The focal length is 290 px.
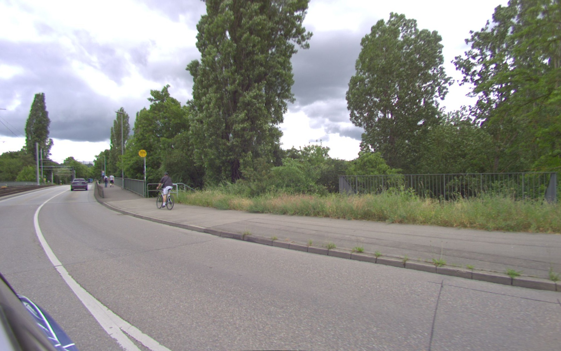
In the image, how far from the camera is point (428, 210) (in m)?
8.98

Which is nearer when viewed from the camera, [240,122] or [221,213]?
[221,213]

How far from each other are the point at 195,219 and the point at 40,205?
45.0 ft

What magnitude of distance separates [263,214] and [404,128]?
24044 millimetres

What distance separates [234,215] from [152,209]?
5769 millimetres

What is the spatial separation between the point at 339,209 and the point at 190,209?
7.13 m

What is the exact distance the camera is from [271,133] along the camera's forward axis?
739 inches

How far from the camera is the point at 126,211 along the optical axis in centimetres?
1411

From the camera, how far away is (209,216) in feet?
36.7

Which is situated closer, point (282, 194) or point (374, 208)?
point (374, 208)

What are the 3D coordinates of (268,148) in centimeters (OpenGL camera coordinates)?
(-45, 157, -1816)

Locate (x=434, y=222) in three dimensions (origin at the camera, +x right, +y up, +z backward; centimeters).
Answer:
(455, -133, -836)

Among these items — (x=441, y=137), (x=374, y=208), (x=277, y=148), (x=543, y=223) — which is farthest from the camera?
(x=441, y=137)

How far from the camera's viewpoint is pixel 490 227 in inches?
294

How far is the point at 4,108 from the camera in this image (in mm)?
27815

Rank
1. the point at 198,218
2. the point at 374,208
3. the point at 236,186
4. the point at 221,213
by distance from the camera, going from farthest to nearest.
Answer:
the point at 236,186 > the point at 221,213 > the point at 198,218 > the point at 374,208

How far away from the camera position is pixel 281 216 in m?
10.2

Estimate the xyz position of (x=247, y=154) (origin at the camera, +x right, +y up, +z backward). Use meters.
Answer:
(-1.72, 1.16, -17.35)

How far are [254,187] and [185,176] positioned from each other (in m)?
10.0

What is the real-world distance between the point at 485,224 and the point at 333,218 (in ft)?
13.3

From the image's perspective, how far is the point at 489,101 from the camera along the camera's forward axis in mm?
24275

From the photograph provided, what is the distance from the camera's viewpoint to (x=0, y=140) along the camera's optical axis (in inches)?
1086

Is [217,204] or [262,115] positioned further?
[262,115]
